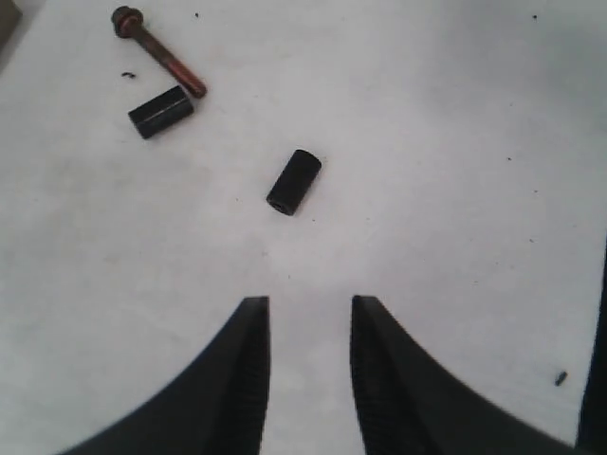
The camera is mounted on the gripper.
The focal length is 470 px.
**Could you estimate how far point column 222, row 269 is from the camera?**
about 250 mm

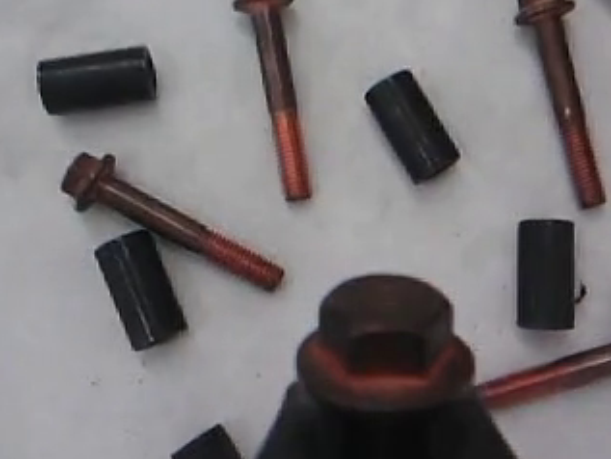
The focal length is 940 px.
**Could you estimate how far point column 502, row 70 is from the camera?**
about 302 mm

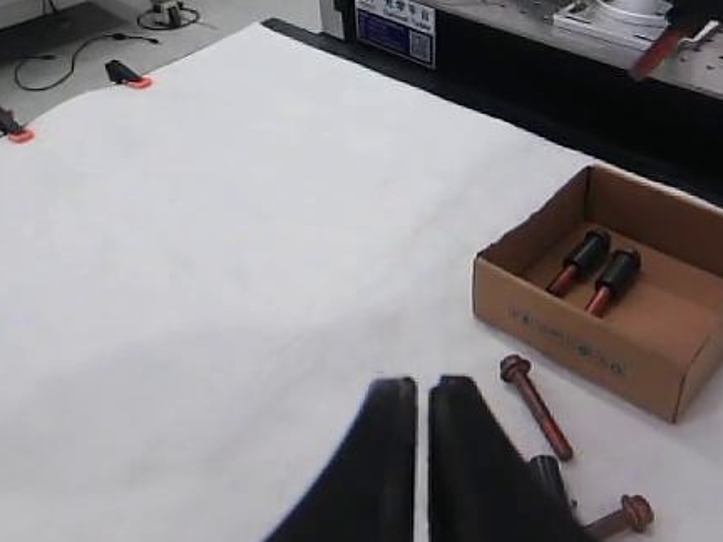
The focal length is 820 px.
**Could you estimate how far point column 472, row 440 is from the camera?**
about 96 mm

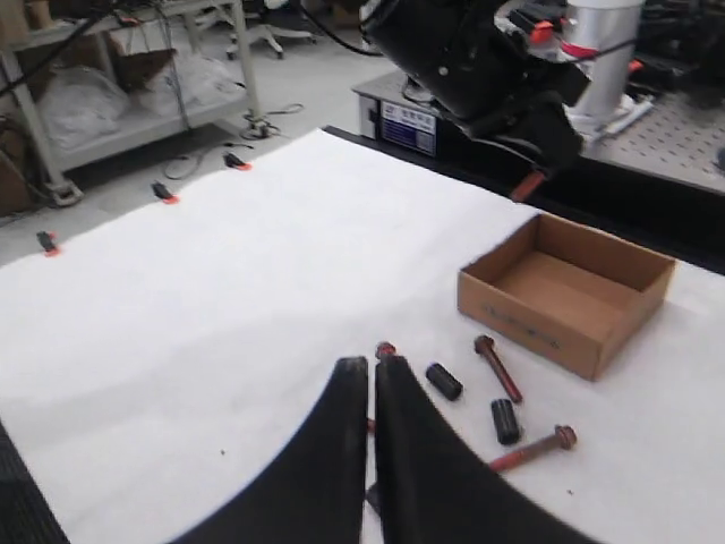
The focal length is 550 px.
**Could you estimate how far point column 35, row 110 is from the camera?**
about 2171 mm

